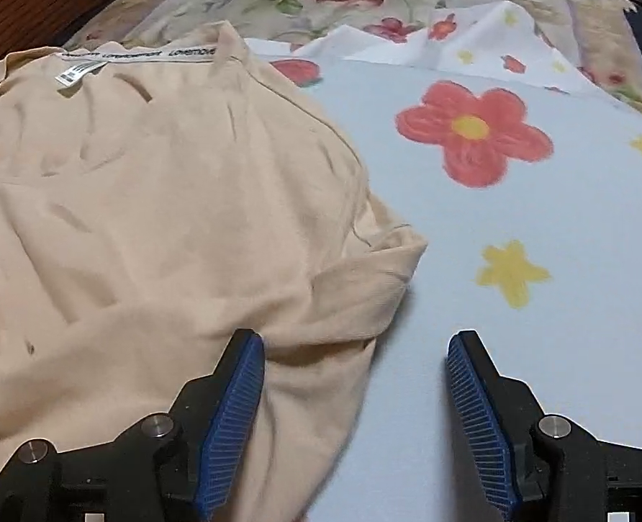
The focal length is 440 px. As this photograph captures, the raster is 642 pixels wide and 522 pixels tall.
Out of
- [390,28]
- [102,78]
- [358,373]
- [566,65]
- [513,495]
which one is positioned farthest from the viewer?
[390,28]

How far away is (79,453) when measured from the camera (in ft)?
0.250

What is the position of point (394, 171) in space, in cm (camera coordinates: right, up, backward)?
(2.9, 3.5, -17.4)

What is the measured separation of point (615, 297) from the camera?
0.439 feet

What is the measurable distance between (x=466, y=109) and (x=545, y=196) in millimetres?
60

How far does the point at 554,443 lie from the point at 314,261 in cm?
9.1

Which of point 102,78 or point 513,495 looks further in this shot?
point 102,78

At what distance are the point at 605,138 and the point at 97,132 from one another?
25.4cm

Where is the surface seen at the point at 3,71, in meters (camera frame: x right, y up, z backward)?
(-0.257, 0.141, -0.265)

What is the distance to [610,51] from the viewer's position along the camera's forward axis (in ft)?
2.218

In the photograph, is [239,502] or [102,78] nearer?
[239,502]

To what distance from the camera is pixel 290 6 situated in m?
0.829

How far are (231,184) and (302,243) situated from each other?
39 millimetres

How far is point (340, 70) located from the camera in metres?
0.217

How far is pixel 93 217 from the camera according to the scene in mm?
166

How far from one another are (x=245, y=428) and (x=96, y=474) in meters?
0.041

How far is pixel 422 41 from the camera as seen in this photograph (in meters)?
0.585

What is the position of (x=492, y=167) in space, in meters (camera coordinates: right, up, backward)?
(0.070, 0.038, -0.172)

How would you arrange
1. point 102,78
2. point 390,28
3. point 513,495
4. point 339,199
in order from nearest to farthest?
point 513,495 → point 339,199 → point 102,78 → point 390,28

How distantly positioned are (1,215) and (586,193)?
0.265 metres

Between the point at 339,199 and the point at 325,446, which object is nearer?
the point at 325,446

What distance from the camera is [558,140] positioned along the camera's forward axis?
0.585 ft

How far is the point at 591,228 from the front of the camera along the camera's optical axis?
15.1 cm
